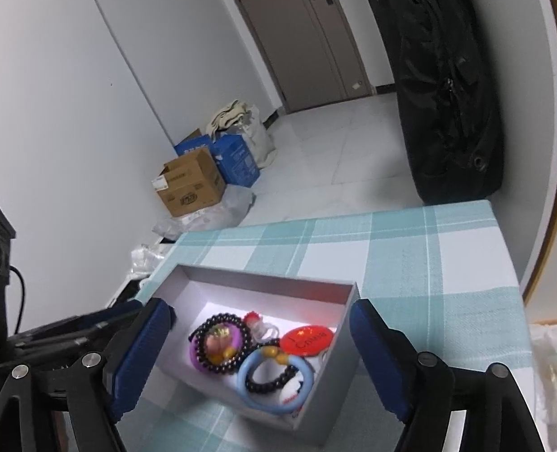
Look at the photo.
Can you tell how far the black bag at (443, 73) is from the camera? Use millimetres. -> Seen from the camera, the black bag at (443, 73) lies at a depth of 274 mm.
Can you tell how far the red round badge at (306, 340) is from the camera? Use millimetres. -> Seen from the camera, the red round badge at (306, 340) lies at a depth of 197 mm.
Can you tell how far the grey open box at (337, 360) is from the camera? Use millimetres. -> Seen from the camera, the grey open box at (337, 360) lies at a depth of 142 mm.
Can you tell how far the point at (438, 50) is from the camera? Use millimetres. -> Seen from the camera, the point at (438, 50) lies at a depth of 254 mm.
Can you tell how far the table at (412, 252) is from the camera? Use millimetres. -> Seen from the camera, the table at (412, 252) lies at a depth of 242 mm.
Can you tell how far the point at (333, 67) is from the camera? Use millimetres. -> Seen from the camera, the point at (333, 67) lies at a depth of 2069 mm.
